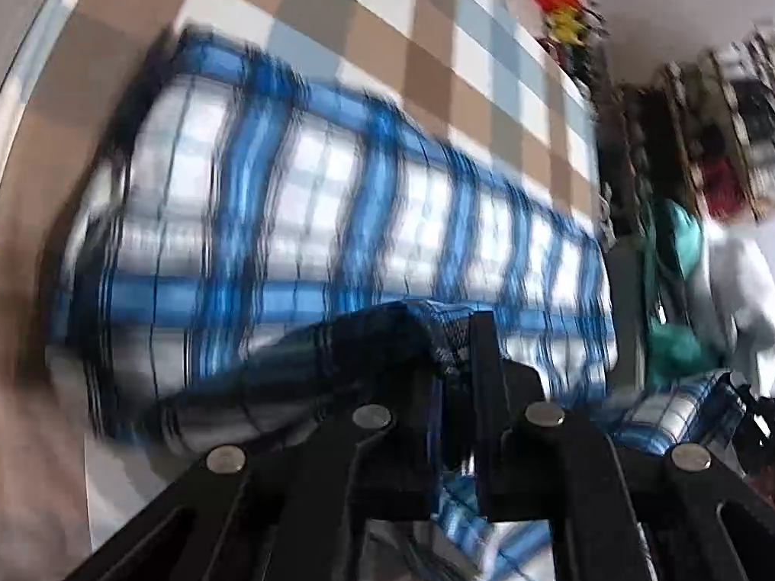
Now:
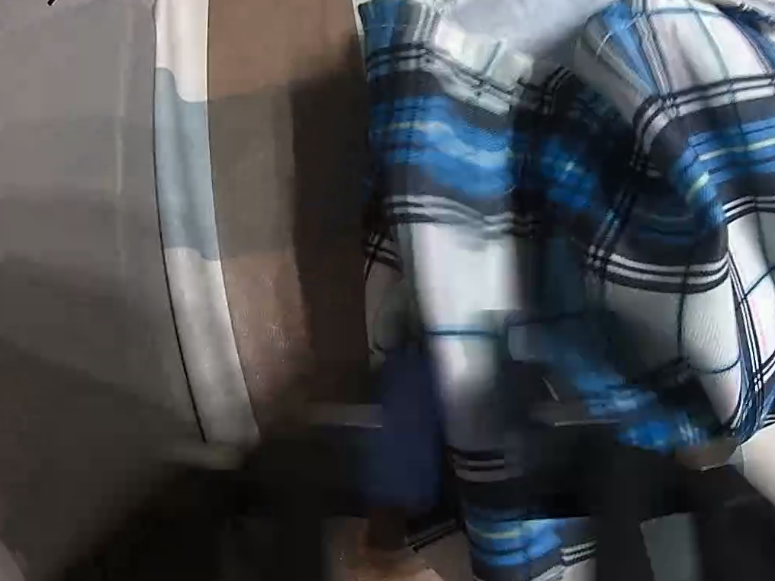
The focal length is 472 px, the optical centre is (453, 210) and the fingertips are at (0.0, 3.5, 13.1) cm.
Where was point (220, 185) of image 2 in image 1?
[49, 64]
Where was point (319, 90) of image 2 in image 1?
[134, 48]
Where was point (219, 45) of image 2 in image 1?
out of view
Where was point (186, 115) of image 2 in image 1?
[59, 10]
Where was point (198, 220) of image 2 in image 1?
[31, 76]
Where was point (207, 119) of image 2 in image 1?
[66, 20]
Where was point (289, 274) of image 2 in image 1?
[71, 142]
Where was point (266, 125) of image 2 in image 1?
[95, 47]
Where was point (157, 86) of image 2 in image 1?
out of view
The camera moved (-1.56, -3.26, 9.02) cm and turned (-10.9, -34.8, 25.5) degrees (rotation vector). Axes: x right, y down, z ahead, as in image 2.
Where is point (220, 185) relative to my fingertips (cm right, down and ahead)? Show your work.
In image 1: (49, 64)
Lens distortion: too large to triangulate
Estimated depth ≈ 14.2 cm
Right of the camera ≈ -7.7 cm
Down from the camera ≈ -0.8 cm
Offset = (right, down, depth) − fingertips = (-7.7, -0.8, 14.2) − (0.0, 3.5, 13.1) = (-7.7, -4.3, 1.1) cm
If I closed now, would that point be between the fingertips? no
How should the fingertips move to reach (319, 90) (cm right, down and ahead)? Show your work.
In image 1: (134, 48)
Lens distortion: too large to triangulate
Estimated depth ≈ 15.8 cm
Right of the camera ≈ -4.7 cm
Down from the camera ≈ -4.3 cm
Offset = (right, down, depth) − fingertips = (-4.7, -4.3, 15.8) − (0.0, 3.5, 13.1) = (-4.7, -7.8, 2.7) cm
If I closed now, would that point be between the fingertips? no
